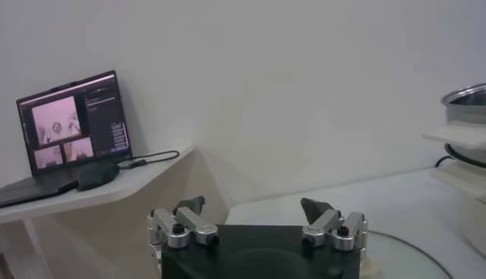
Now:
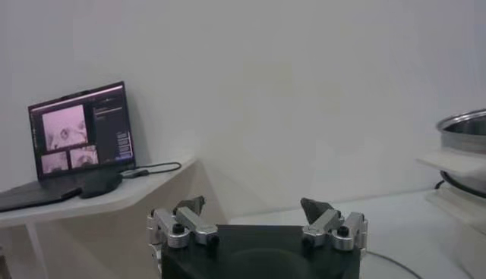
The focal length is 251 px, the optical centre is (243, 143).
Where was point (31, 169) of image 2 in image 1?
[25, 165]
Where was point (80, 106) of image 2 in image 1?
[71, 98]
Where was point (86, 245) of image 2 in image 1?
[87, 238]
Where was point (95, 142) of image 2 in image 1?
[89, 134]
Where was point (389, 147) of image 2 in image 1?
[390, 127]
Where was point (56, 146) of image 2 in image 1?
[49, 140]
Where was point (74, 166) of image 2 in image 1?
[68, 159]
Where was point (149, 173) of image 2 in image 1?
[146, 162]
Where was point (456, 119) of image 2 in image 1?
[460, 93]
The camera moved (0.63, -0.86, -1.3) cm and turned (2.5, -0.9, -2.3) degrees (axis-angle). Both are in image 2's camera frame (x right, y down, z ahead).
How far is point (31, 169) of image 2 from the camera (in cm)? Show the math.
Match in image 1: (25, 165)
Lens distortion: small
With the camera's turn undone = (25, 165) rotated by (-2.5, 0.9, 2.3) degrees = (30, 167)
Shift in y = 167 - 169 = -2 px, too small to triangulate
Estimated depth ≈ 82.1 cm
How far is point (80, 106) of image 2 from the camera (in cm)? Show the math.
Match in image 1: (71, 98)
Lens distortion: small
With the camera's turn undone = (71, 98) rotated by (-2.5, 0.9, 2.3) degrees = (80, 103)
Shift in y = 103 - 106 = -3 px, too small to triangulate
Estimated depth ≈ 74.5 cm
